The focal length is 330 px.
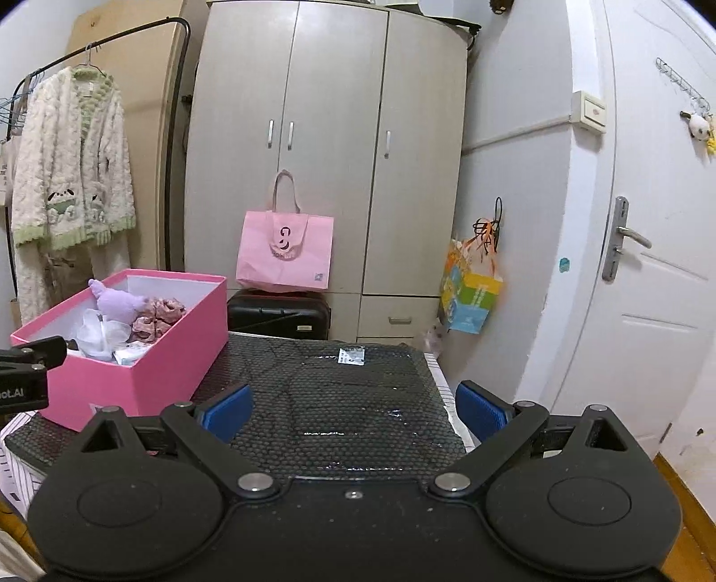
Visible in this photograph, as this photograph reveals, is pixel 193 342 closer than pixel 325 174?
Yes

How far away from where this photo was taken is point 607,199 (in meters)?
0.610

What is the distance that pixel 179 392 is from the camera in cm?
34.1

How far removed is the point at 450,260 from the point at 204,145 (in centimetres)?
97.2

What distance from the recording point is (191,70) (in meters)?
1.090

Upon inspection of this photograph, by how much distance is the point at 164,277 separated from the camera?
489 mm

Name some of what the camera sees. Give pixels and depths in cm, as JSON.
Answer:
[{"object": "small paper tag", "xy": [351, 356], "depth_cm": 52.4}, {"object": "box", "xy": [148, 367], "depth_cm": 26.4}, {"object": "bare mat", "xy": [349, 403], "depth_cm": 41.4}]

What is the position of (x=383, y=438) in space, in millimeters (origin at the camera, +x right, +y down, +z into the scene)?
(35, 144, 356)

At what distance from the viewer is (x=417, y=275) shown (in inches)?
52.48

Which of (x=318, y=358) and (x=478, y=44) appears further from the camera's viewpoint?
(x=478, y=44)

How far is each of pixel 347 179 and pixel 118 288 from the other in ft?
2.939

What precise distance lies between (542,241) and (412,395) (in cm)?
56.1

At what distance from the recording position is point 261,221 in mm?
1088

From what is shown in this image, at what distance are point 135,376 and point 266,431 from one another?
0.527 ft

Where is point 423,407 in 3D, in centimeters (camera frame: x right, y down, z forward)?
(9.3, 12.7, 42.0)

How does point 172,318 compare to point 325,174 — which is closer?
point 172,318

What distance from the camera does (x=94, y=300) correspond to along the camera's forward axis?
397 millimetres

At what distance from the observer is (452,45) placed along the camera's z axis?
3.248ft
